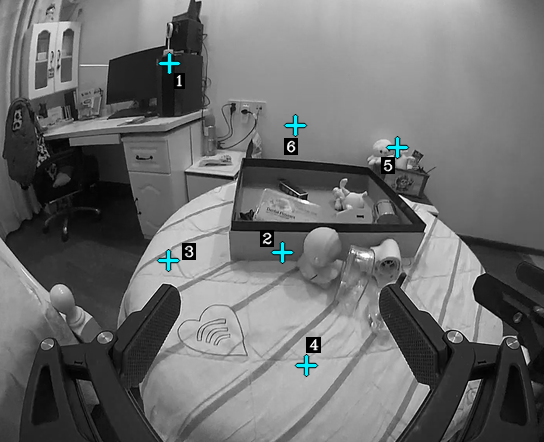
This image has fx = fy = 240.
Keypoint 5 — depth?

about 135.3 centimeters

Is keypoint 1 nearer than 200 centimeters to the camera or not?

yes

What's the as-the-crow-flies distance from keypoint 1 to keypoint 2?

about 125.5 centimeters

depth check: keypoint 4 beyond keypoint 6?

no

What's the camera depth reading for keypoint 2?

about 30.5 centimeters

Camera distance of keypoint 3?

about 28.8 centimeters

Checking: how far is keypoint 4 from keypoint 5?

about 152.9 centimeters

